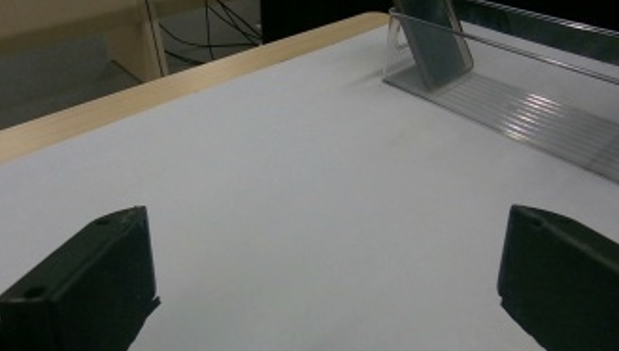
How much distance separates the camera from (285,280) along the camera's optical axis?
242 mm

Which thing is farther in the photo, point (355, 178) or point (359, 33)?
point (359, 33)

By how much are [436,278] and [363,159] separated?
12.5 cm

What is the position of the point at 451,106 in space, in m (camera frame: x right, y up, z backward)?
(0.137, 0.066, -0.404)

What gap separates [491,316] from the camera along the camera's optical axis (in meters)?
0.228

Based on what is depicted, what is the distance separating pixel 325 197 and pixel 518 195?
14.5 cm

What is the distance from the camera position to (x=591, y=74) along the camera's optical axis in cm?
31.1

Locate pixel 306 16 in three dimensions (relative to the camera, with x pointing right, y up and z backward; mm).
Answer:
(-12, 595, -1556)

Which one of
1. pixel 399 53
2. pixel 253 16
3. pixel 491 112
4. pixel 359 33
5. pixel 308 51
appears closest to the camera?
pixel 491 112

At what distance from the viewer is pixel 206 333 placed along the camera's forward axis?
0.212m

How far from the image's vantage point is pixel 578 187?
31.9 cm

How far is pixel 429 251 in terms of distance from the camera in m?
0.264

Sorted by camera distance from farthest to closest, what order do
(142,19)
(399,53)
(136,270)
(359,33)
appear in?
(142,19)
(359,33)
(399,53)
(136,270)

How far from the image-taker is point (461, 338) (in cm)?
21.7

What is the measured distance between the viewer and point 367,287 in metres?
0.240

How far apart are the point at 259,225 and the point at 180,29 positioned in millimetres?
2061

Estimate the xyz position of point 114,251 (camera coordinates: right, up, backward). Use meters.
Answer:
(-0.036, -0.014, -0.074)

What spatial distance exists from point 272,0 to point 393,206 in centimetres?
144.1

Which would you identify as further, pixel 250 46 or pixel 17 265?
pixel 250 46

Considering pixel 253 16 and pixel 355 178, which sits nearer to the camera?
pixel 355 178

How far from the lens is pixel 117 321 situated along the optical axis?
0.074 meters

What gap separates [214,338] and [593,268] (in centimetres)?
18.3

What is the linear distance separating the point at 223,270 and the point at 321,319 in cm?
6.7
